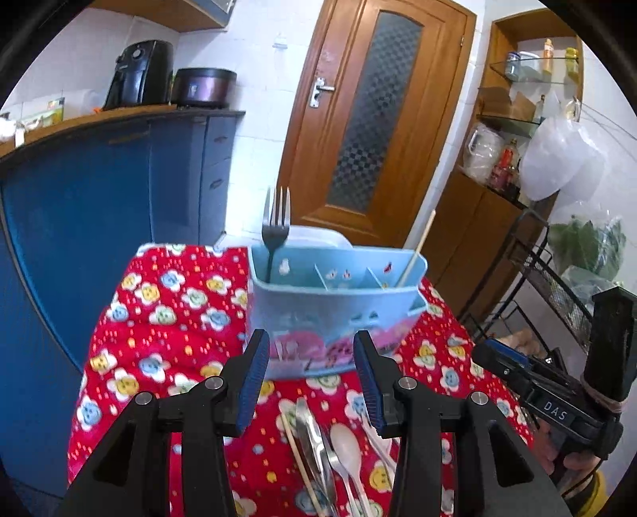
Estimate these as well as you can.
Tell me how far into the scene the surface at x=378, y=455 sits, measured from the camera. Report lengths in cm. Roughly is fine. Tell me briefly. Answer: From where the picture was taken, the surface at x=378, y=455 is about 19cm away.
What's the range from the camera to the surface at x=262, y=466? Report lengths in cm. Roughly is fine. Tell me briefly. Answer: The estimated depth of the surface at x=262, y=466 from the camera is 17cm.
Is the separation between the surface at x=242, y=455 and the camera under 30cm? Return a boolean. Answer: True
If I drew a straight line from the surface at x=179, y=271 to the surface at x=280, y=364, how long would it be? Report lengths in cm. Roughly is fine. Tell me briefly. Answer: The estimated distance from the surface at x=280, y=364 to the surface at x=179, y=271 is 23cm.
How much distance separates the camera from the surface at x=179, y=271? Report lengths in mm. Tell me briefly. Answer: In this image, the depth of the surface at x=179, y=271 is roughly 347mm.
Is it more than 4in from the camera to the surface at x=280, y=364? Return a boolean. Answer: True
